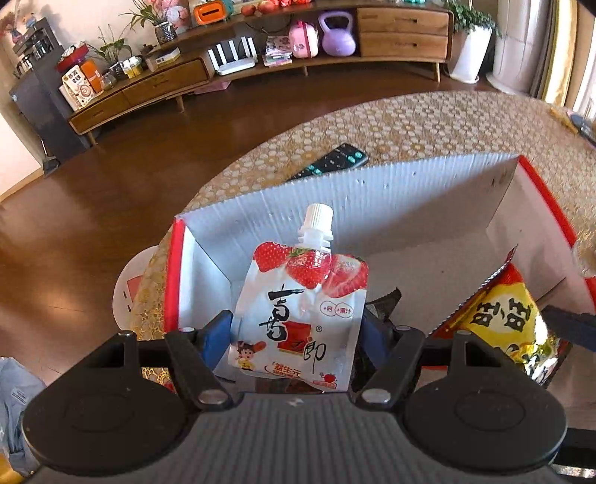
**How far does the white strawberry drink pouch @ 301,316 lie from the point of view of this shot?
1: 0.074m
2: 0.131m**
2: 0.131m

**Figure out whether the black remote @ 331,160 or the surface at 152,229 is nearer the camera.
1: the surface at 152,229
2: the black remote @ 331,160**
2: the black remote @ 331,160

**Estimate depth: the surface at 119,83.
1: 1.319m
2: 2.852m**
1: 1.319m

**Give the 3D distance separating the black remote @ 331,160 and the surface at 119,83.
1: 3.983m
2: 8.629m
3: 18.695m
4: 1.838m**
4: 1.838m

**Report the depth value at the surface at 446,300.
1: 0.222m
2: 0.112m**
1: 0.222m

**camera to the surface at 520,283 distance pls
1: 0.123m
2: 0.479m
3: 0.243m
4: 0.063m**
1: 0.123m

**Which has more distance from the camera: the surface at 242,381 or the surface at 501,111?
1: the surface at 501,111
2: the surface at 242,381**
1: the surface at 501,111

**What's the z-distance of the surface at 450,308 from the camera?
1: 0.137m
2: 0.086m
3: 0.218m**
3: 0.218m

